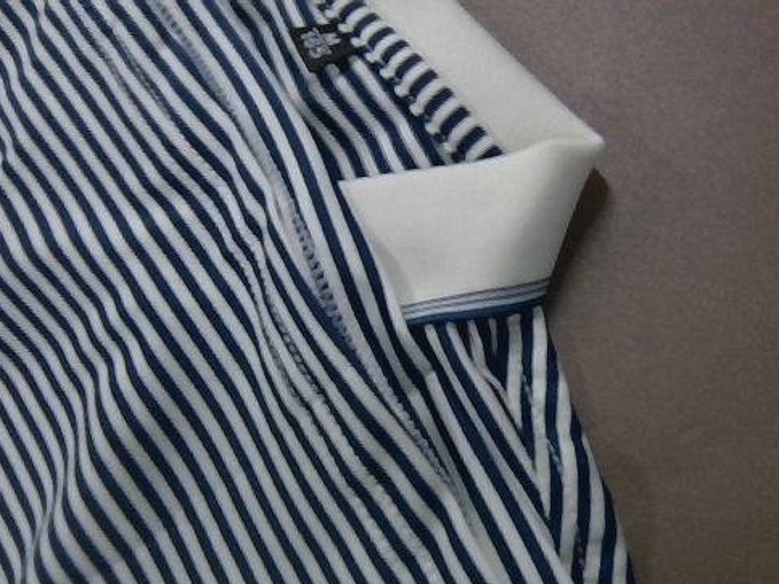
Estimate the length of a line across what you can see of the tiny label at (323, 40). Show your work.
True span ≈ 1.2 cm
Edge pixels: (300, 52), (339, 33)
Apparent span = √((339 - 300)² + (52 - 33)²) = 43 px
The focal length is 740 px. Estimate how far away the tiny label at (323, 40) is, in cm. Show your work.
Depth = focal length · true span / apparent span = 740 · 1.2 / 43 = 20.7 cm
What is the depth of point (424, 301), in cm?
17.6
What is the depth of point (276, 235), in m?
0.19
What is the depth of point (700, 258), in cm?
17.3
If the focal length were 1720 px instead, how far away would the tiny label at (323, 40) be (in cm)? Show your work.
Depth = focal length · true span / apparent span = 1720 · 1.2 / 43 = 48.0 cm
